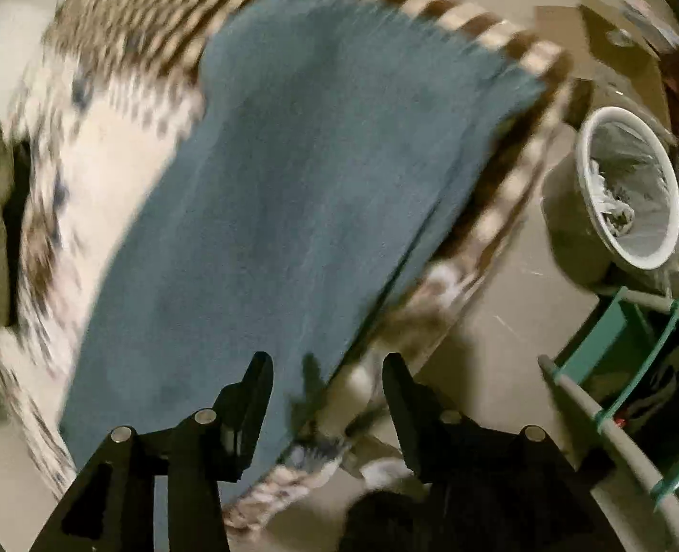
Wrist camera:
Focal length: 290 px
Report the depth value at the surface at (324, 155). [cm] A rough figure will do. Roughly 17 cm
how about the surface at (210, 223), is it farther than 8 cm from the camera Yes
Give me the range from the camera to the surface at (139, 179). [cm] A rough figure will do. Roughly 18 cm
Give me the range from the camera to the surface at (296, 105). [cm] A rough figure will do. Roughly 16 cm
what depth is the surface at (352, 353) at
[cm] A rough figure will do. Roughly 19 cm
